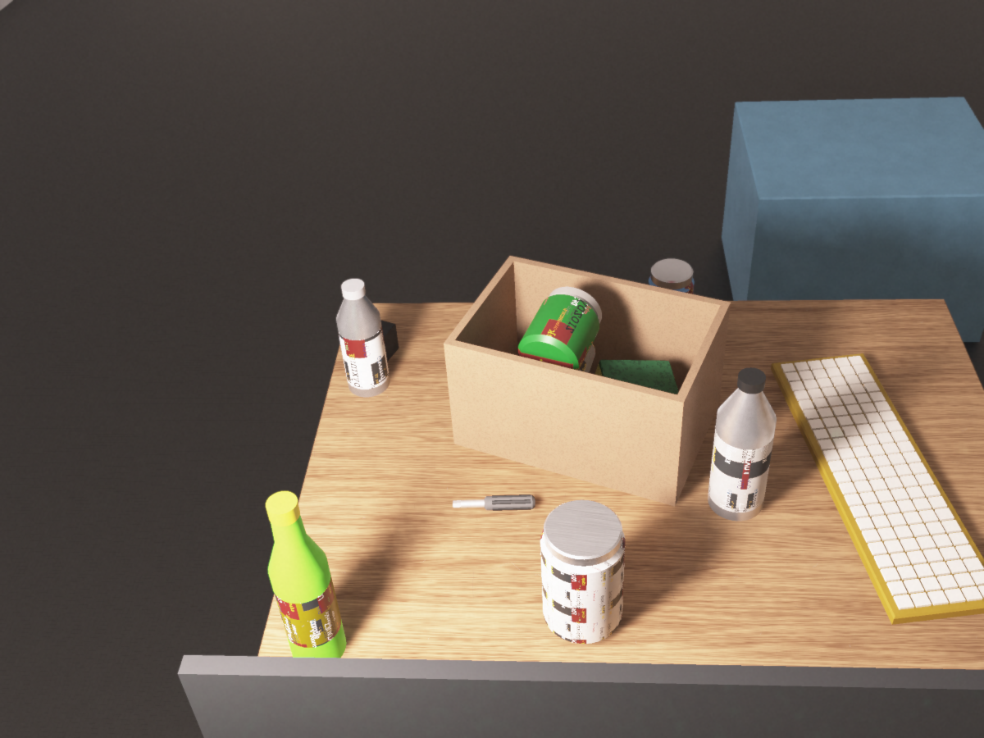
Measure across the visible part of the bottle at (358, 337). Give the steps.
Actual size ≈ 5.7 cm
Opposite edges: (340, 341), (382, 334)
Size in the image = √((382 - 340)² + (341 - 334)²) = 43 px
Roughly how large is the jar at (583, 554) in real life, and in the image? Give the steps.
Actual size ≈ 15.8 cm
Opposite edges: (583, 500), (583, 643)
Size in the image = 643 - 500 = 143 px
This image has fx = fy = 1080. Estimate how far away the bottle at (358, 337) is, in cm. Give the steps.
Distance = focal length × actual size / size in the image = 1080 × 5.7 / 43 = 143.2 cm
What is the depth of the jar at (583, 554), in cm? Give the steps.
Distance = focal length × actual size / size in the image = 1080 × 15.8 / 143 = 119.3 cm
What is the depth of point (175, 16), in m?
4.529
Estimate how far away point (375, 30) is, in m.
4.305
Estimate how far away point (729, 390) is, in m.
1.470
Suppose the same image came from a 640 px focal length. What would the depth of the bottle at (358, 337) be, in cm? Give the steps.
Distance = focal length × actual size / size in the image = 640 × 5.7 / 43 = 84.8 cm
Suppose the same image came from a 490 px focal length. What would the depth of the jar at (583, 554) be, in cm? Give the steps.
Distance = focal length × actual size / size in the image = 490 × 15.8 / 143 = 54.1 cm
